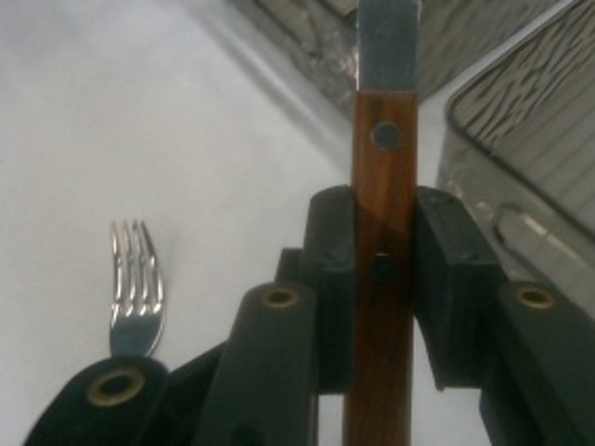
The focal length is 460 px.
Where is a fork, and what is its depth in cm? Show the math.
Location: (138, 301)
Endpoints: (115, 288), (162, 289)
Size in the image = sqrt((162 - 115)^2 + (289 - 288)^2) = 47 px
True size: about 2.3 cm
Distance = focal length * true size / size in the image = 460 * 2.3 / 47 = 22.5 cm
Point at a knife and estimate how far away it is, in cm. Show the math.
Location: (389, 256)
Endpoints: (355, 191), (414, 193)
Size in the image = sqrt((414 - 355)^2 + (193 - 191)^2) = 59 px
True size: about 1.1 cm
Distance = focal length * true size / size in the image = 460 * 1.1 / 59 = 8.6 cm
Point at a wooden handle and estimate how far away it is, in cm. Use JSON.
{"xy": [382, 180], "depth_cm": 8.3}
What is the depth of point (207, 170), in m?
0.240
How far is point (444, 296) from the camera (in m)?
0.070
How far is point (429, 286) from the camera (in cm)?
7.8
